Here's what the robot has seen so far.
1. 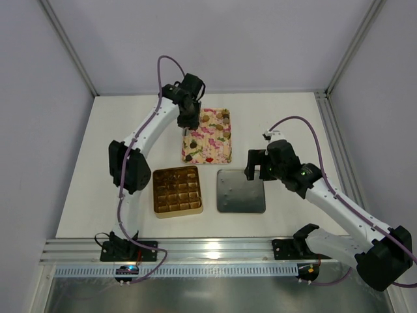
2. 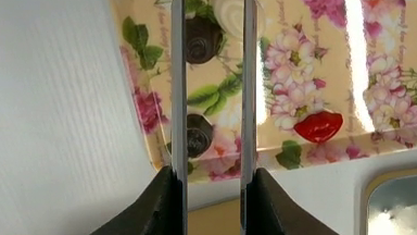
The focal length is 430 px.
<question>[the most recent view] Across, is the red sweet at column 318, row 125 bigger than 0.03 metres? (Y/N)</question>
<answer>N</answer>
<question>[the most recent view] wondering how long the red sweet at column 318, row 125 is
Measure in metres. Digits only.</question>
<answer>0.030</answer>
